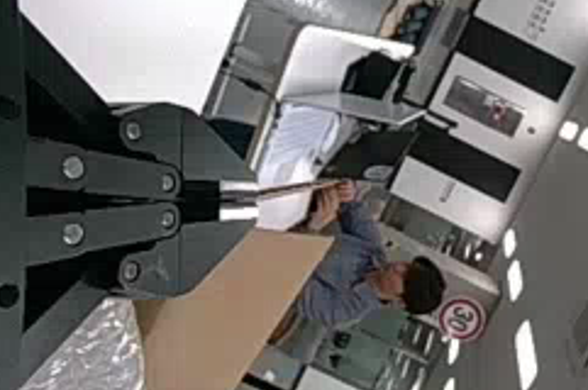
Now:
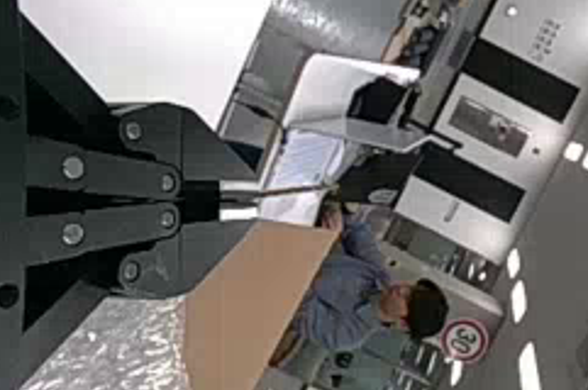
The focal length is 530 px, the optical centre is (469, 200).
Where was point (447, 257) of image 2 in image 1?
[443, 237]
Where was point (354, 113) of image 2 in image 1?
[348, 88]
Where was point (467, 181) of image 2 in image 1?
[462, 161]
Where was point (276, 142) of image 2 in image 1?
[270, 117]
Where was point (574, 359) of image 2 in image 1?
[570, 336]
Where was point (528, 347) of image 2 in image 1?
[524, 325]
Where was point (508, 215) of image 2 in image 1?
[504, 195]
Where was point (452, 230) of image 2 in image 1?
[448, 210]
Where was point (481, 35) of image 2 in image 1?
[475, 13]
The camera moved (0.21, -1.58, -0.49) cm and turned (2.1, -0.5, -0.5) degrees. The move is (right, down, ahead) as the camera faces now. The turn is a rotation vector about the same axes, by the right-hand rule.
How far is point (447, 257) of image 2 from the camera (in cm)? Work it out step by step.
Same point in image 1: (443, 237)
Lens distortion: small
Without the rotation = (443, 237) rotated by (-2.1, 0.5, 0.5) degrees = (447, 256)
Disparity in y = 256 − 257 = -1 px, too small to triangulate
Depth ≈ 1088.6 cm
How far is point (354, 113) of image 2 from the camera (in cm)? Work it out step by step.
Same point in image 1: (348, 88)
Lens distortion: small
Without the rotation = (348, 88) rotated by (-2.1, 0.5, 0.5) degrees = (355, 107)
Disparity in y = 107 − 113 = -6 px, too small to triangulate
Depth ≈ 146.3 cm
